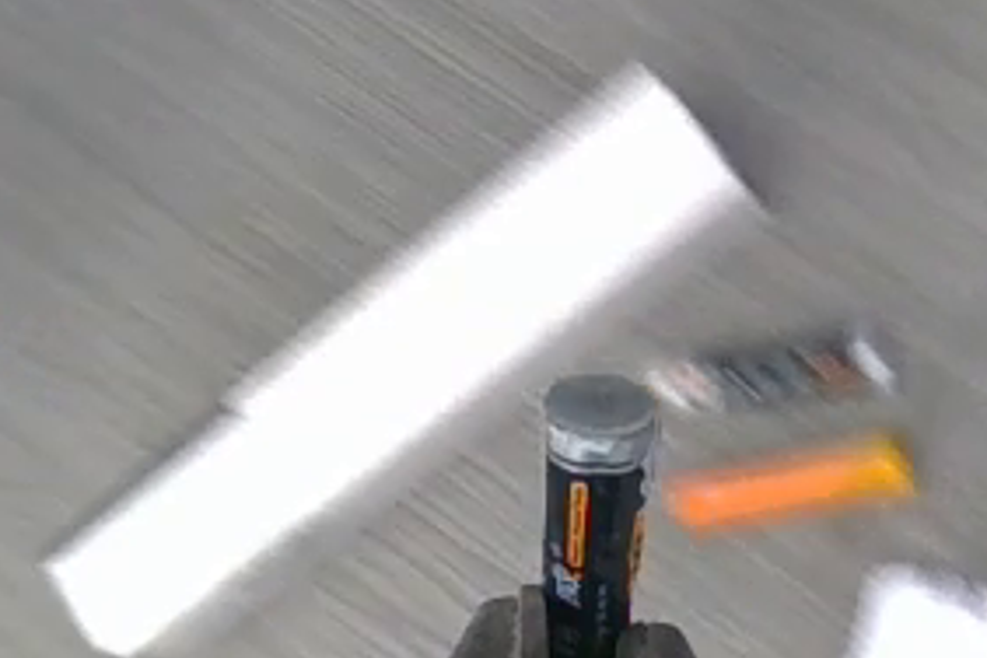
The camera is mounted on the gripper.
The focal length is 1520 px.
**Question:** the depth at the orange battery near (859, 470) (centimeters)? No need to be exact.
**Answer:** 27 cm.

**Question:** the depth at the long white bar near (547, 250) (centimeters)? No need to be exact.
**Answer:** 27 cm.

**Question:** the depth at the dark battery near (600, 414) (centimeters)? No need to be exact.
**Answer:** 13 cm.

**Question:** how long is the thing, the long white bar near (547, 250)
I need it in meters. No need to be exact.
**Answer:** 0.15 m.

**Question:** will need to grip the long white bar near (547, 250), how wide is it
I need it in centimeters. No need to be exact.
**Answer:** 3 cm.

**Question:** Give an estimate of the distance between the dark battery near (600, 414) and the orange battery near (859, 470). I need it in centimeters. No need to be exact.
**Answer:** 15 cm.

